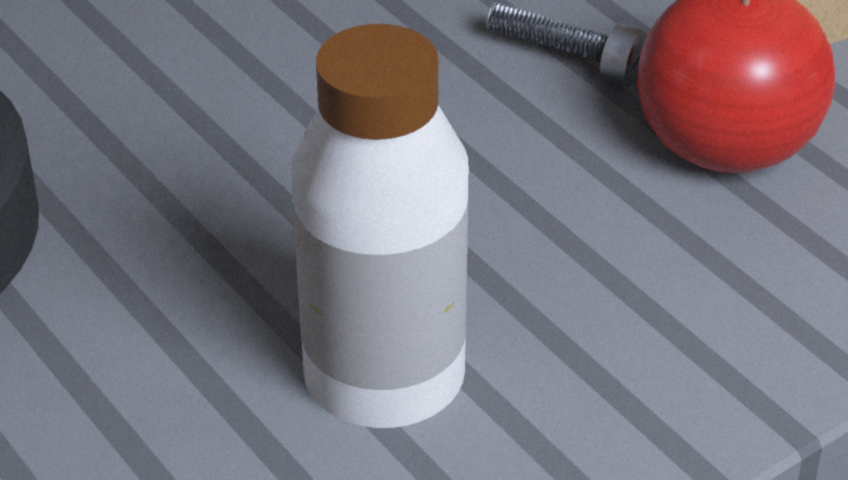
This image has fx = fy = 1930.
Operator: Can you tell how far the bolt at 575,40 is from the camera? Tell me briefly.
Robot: 63.6 cm from the camera.
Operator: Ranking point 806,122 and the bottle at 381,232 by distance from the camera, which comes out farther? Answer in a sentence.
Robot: That would be point 806,122.
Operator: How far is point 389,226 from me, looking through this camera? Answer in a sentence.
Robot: It's about 47.6 cm away.
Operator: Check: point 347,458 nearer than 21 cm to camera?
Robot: No
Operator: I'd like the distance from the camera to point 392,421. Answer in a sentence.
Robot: It's about 52.3 cm away.
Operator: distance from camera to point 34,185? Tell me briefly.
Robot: Roughly 58.0 cm.
